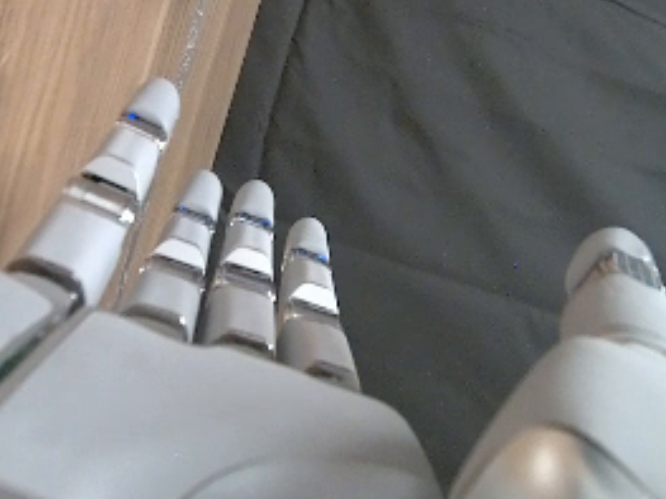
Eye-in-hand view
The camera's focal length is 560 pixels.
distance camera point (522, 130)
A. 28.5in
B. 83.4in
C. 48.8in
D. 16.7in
A
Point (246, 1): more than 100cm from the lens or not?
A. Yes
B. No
B
